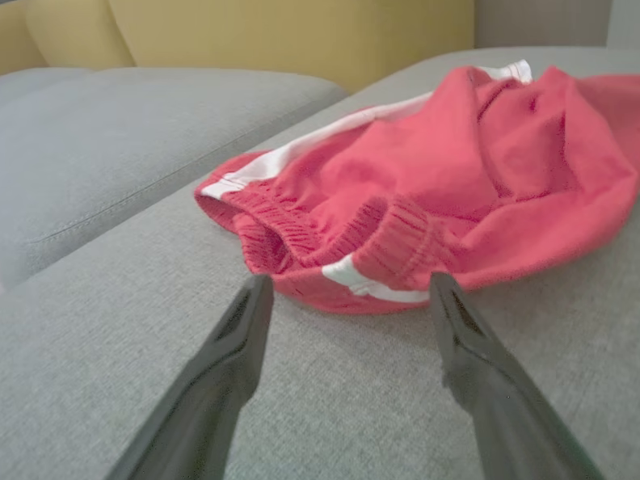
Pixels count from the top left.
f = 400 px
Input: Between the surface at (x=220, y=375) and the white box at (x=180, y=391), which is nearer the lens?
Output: I don't see a white box.
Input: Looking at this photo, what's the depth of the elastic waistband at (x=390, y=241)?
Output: The camera is 13.1 cm from the elastic waistband at (x=390, y=241).
